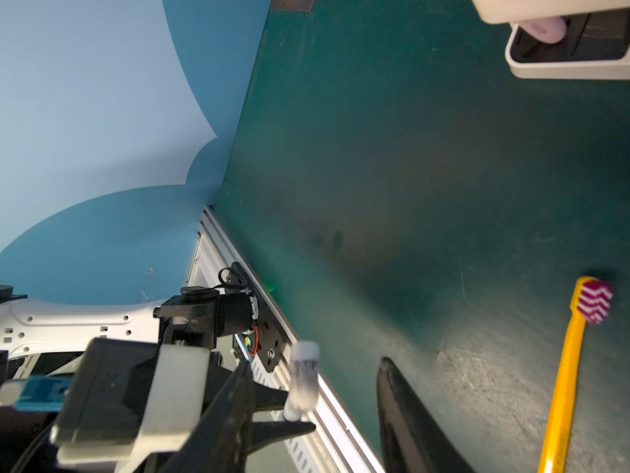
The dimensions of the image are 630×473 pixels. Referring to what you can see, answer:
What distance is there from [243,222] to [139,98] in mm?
284

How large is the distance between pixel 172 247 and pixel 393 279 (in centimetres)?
57.3

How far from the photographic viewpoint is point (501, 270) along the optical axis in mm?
223

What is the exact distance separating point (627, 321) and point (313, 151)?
1.101 feet

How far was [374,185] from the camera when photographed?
313mm

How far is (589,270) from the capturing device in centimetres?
18.8

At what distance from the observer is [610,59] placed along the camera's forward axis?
17.2cm

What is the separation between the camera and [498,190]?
0.226 metres

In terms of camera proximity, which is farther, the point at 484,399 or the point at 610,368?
the point at 484,399

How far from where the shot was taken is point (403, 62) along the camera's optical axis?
0.960ft

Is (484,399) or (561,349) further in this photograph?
(484,399)

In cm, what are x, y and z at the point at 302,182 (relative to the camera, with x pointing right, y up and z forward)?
(-1.9, 7.8, 40.7)

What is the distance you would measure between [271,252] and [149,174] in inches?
12.89

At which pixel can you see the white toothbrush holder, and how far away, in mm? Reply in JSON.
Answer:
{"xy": [592, 67], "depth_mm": 179}

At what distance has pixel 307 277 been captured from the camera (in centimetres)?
38.9

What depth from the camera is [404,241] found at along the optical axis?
0.284m

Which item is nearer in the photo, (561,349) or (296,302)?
(561,349)

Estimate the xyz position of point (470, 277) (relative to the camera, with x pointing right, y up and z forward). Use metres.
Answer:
(0.134, -0.033, 0.239)
